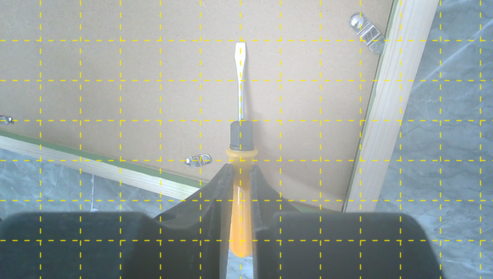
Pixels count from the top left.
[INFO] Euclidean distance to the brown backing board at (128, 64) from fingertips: 10.6 cm
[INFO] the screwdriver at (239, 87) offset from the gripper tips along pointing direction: 3.6 cm
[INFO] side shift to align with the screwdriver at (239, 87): left: 0.1 cm
